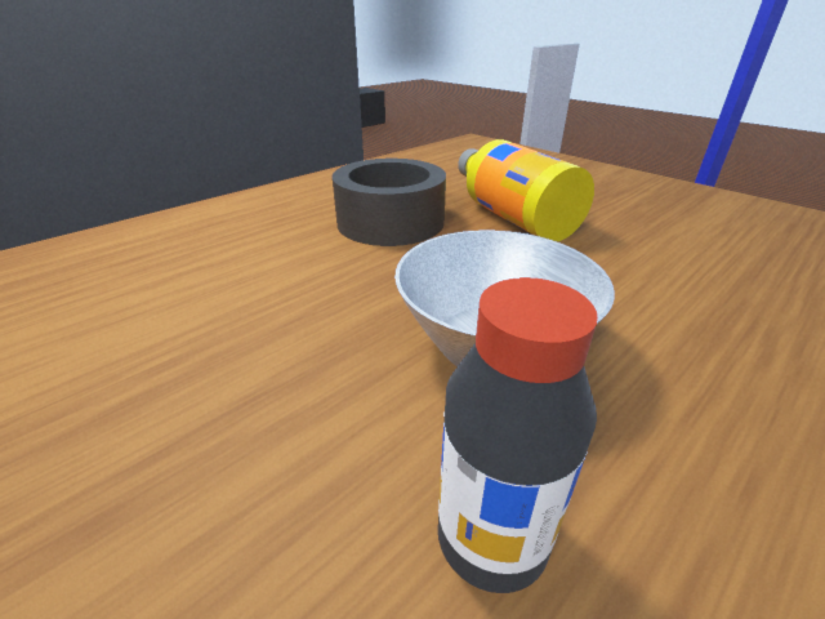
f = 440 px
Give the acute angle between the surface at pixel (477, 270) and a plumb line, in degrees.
29 deg.
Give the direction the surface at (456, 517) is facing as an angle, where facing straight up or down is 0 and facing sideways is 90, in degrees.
90 deg.
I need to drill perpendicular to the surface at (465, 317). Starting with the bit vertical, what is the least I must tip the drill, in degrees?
2 deg.
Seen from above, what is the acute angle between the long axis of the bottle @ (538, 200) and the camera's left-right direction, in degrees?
62 deg.
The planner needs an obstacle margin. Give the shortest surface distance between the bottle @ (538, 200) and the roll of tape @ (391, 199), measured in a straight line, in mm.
29 mm.
